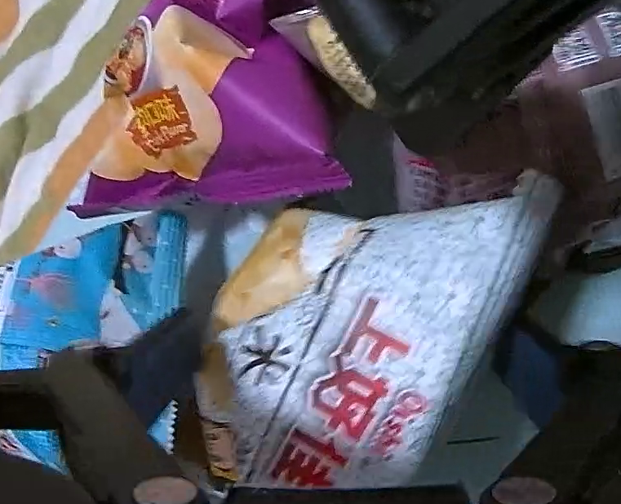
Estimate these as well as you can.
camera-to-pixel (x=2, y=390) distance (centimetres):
9.0
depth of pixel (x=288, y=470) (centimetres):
12.3
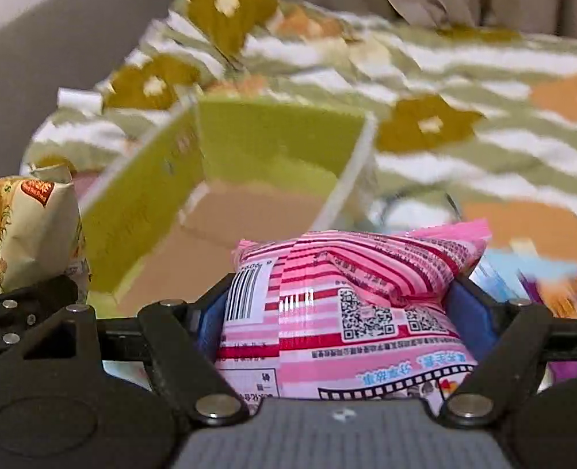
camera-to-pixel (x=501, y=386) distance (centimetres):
6.1
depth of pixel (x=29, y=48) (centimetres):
106.8
